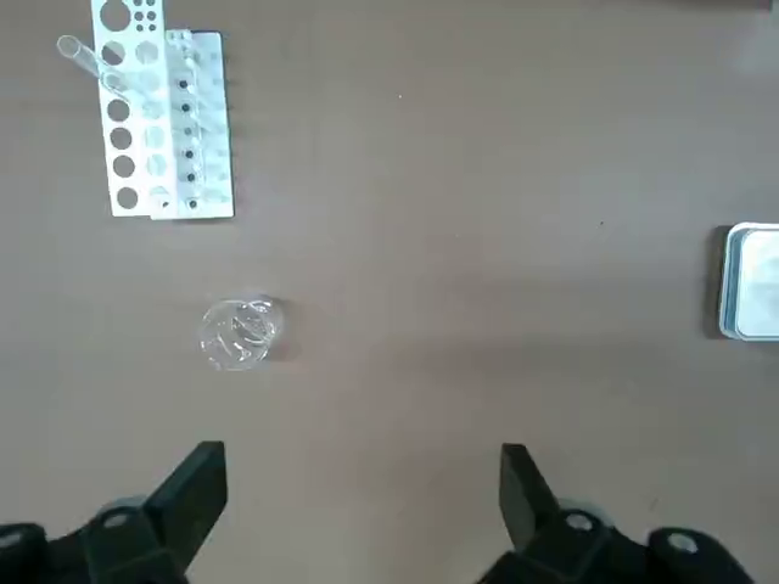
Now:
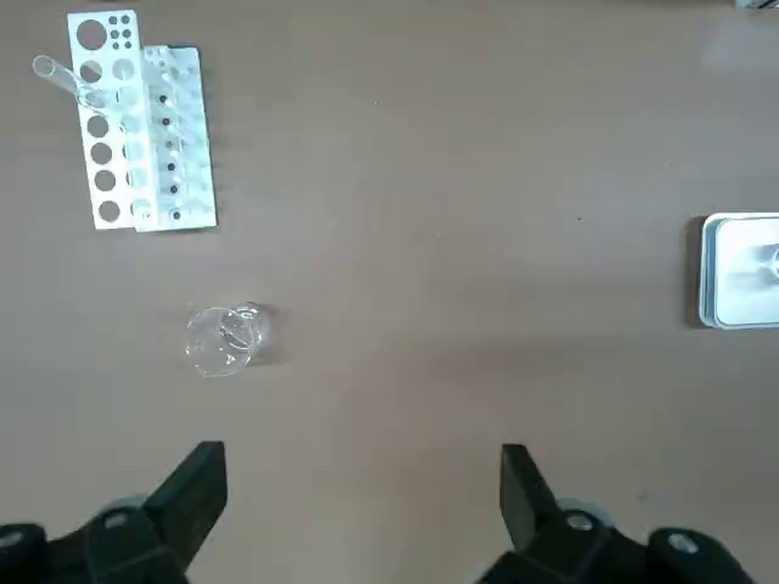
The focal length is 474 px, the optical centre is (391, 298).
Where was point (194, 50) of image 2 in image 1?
[217, 35]
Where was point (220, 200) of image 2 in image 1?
[238, 190]
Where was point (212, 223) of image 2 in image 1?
[229, 213]
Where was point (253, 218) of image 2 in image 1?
[271, 210]
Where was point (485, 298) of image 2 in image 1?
[502, 300]
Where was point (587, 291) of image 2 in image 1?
[606, 297]
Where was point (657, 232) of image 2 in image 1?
[680, 240]
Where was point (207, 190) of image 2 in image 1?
[225, 179]
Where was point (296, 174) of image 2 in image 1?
[316, 167]
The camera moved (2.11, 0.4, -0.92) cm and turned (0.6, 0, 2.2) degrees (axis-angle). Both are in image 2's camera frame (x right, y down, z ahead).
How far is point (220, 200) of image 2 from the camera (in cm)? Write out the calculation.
In image 1: (238, 190)
Lens distortion: small
With the camera's turn undone = (238, 190) rotated by (-0.6, 0, -2.2) degrees = (234, 201)
Shift in x = 234 - 220 = 14 px
Pixels from centre = 234 - 391 = -157 px
Depth = (focal length * move right - pixels from centre * move ahead) / shift = (474 * 2.11 - (-157) * (-0.92)) / 14 = (1000.14 - 144.44) / 14 = 855.7 / 14 = 61.1 cm
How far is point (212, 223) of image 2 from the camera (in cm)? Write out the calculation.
In image 1: (229, 213)
Lens distortion: small
With the camera's turn undone = (229, 213) rotated by (-0.6, 0, -2.2) degrees = (226, 224)
Shift in x = 226 - 212 = 14 px
Pixels from centre = 226 - 391 = -165 px
Depth = (focal length * move right - pixels from centre * move ahead) / shift = (474 * 2.11 - (-165) * (-0.92)) / 14 = (1000.14 - 151.8) / 14 = 848.34 / 14 = 60.6 cm
